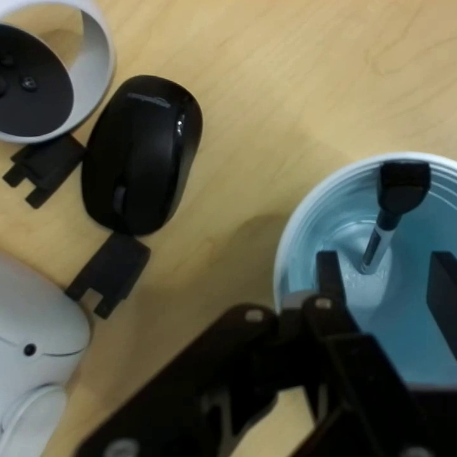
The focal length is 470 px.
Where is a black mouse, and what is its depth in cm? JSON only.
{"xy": [146, 134], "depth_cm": 26.5}
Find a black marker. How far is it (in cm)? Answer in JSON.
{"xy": [403, 186], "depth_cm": 17.1}
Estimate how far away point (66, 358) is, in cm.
23.6
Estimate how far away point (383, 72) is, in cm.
29.9
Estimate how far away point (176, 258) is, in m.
0.292
